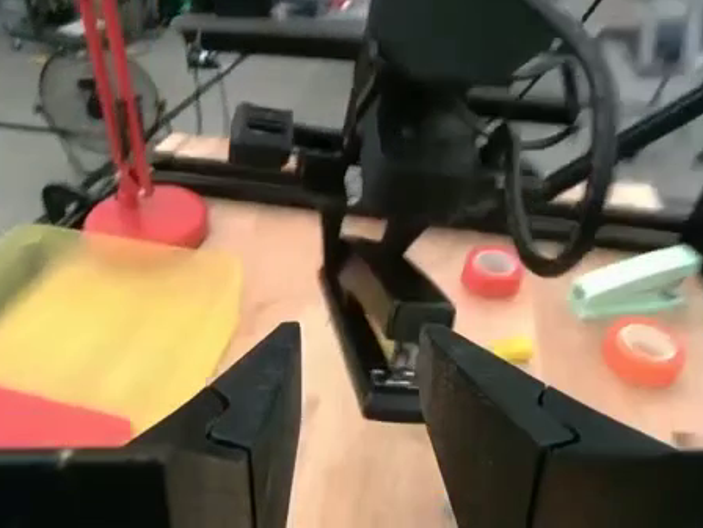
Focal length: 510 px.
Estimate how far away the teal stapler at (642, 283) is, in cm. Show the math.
True size ≈ 12.3 cm
Endpoints: (570, 302), (698, 270)
Size in the image = √((698 - 570)² + (302 - 270)²) = 132 px
Distance = focal length × true size / size in the image = 510 × 12.3 / 132 = 47.5 cm
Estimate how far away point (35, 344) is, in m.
0.49
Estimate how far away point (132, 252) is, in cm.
51.6
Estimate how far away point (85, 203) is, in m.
0.65
